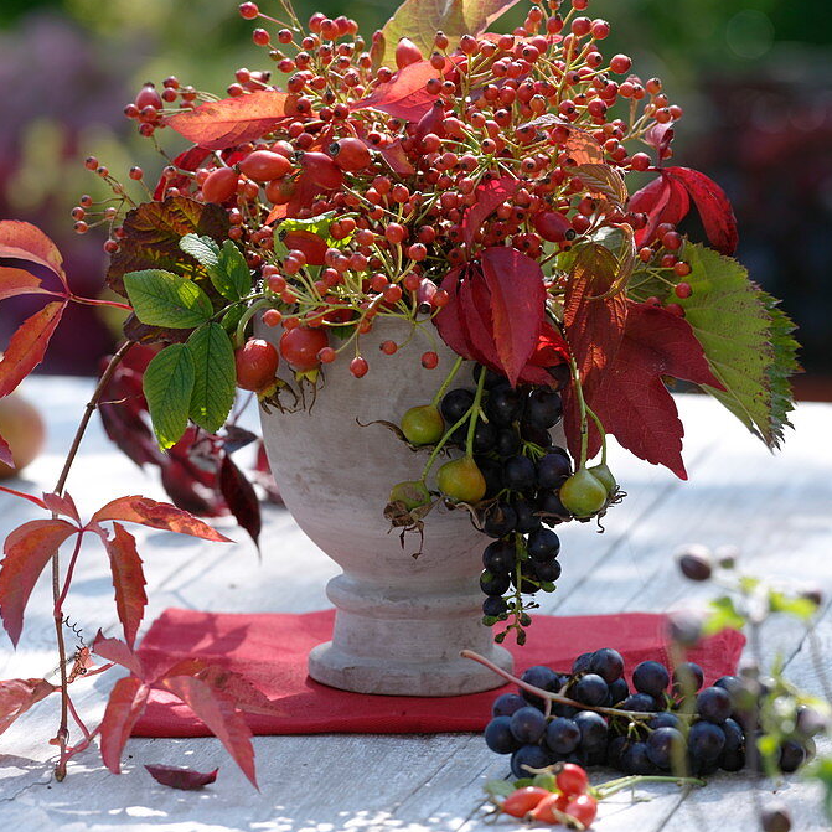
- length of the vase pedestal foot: 0.08 metres
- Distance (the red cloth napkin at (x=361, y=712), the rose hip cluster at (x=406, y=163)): 0.23 metres
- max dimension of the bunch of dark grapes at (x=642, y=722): 0.13 metres
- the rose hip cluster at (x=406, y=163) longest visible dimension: 0.24 metres
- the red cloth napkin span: 0.26 metres
